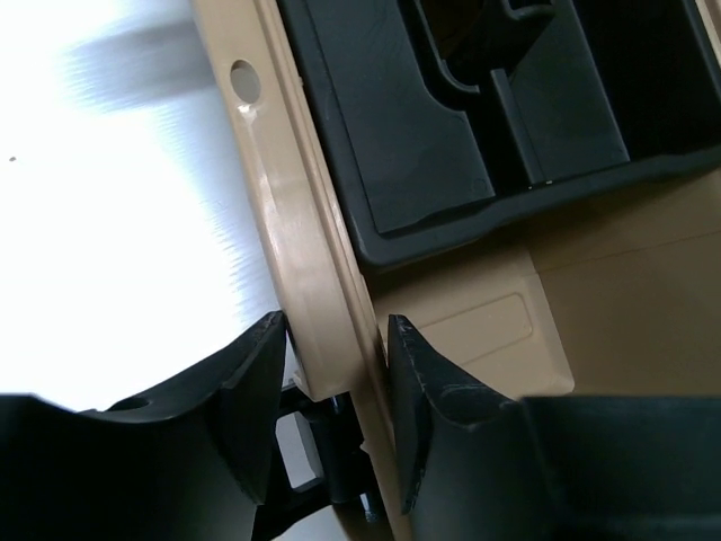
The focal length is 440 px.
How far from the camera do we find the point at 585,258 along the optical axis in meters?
0.277

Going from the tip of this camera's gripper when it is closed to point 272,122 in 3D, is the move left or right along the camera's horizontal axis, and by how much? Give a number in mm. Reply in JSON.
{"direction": "left", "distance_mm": 20}

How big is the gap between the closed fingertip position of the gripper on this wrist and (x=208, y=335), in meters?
0.167

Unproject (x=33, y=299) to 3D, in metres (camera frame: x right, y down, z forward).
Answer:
(-0.192, 0.015, 0.264)

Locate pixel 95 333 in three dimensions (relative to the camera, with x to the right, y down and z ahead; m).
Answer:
(-0.158, 0.036, 0.271)

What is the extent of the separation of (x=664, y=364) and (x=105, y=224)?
34.4 centimetres

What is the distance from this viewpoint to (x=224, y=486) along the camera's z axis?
0.253 ft

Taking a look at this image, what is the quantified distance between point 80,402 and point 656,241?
0.342 metres

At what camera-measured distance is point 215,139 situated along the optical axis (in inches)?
12.05

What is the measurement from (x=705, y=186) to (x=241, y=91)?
217mm

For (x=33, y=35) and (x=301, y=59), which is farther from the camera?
(x=33, y=35)

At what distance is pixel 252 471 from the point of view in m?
0.097

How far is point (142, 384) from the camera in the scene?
27.4 cm

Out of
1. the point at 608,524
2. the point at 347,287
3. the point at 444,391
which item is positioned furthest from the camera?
the point at 347,287

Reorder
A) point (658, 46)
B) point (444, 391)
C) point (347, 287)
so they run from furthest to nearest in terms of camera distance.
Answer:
1. point (658, 46)
2. point (347, 287)
3. point (444, 391)

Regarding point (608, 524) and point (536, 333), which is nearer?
point (608, 524)

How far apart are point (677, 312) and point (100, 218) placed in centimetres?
34.2

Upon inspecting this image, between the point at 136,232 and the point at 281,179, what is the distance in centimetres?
18.6

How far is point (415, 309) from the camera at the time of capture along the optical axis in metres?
0.281

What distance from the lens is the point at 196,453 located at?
0.064m

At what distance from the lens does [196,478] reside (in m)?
0.065

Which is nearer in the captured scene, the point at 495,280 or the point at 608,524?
the point at 608,524

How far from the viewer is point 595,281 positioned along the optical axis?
10.82 inches

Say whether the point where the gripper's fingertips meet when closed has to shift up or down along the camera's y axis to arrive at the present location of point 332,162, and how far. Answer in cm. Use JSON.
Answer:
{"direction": "up", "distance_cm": 5.4}

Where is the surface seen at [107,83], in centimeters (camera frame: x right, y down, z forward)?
(-16.3, -12.7, 29.1)

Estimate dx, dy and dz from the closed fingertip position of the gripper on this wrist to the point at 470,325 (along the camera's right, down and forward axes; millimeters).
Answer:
(84, 17, 145)
